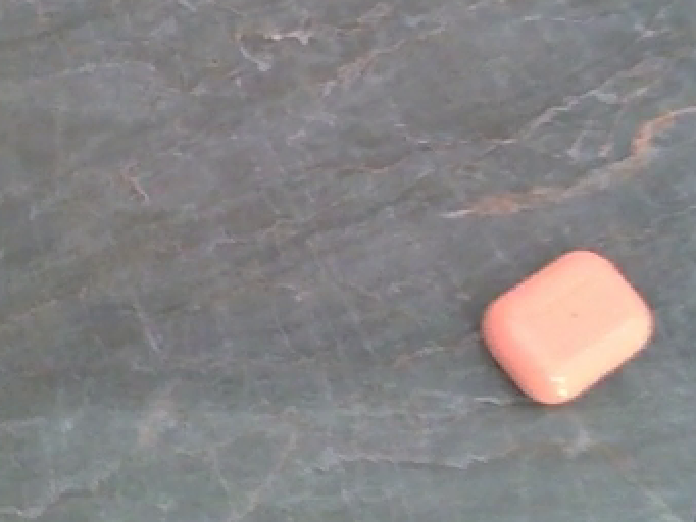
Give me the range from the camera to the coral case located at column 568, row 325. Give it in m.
0.305 meters, roughly.
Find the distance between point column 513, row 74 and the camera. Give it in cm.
37.8 centimeters or so.
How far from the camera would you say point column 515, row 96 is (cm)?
Somewhere near 37.3 centimeters.
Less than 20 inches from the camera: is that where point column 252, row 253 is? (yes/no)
yes
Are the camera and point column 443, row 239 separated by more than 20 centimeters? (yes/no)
yes
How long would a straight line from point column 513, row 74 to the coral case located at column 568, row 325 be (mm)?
~133 millimeters
